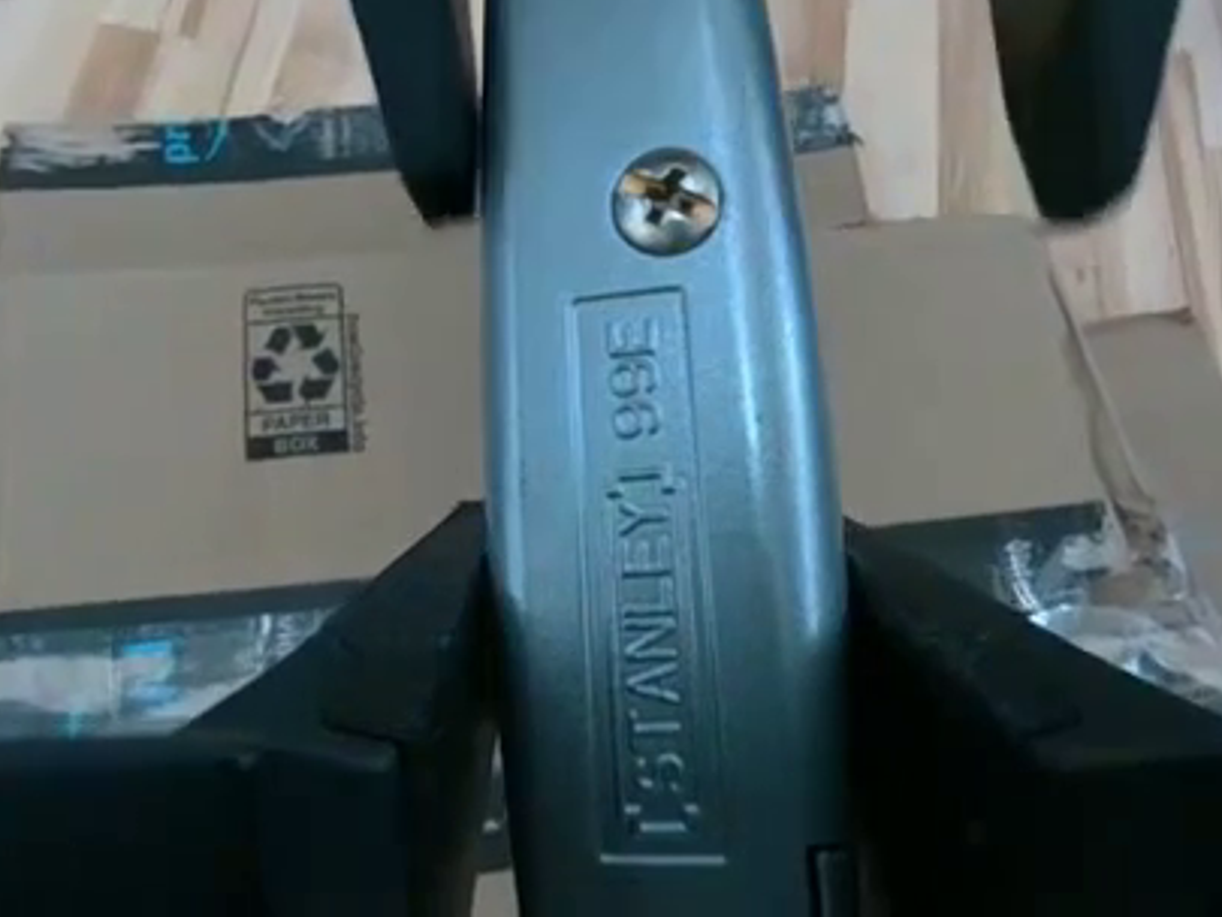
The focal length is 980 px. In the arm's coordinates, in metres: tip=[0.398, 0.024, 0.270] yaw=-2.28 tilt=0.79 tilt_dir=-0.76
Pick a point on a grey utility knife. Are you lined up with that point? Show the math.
Grey utility knife: pixel (644, 405)
Going straight down, the gripper lands at: (649, 552)
Offset right in the picture ≈ -0.004 m
Offset up in the picture ≈ 0.003 m
Picture right, in the arm's axes = (cos(yaw), sin(yaw)) = (cos(-2.28), sin(-2.28)) = (-0.651, -0.759)
Picture up, in the arm's axes = (-sin(yaw), cos(yaw)) = (0.759, -0.651)
Move = offset right × picture right + offset up × picture up = -0.004 × (-0.651, -0.759) + 0.003 × (0.759, -0.651) = (0.005, 0.001) m
New position = tip + move = (0.398, 0.024) + (0.005, 0.001) = (0.403, 0.025) m
Distance to move = √(0.005² + 0.001²) = 0.005 m
Lined up (within 0.02 m)? 0.005 < 0.02, so yes
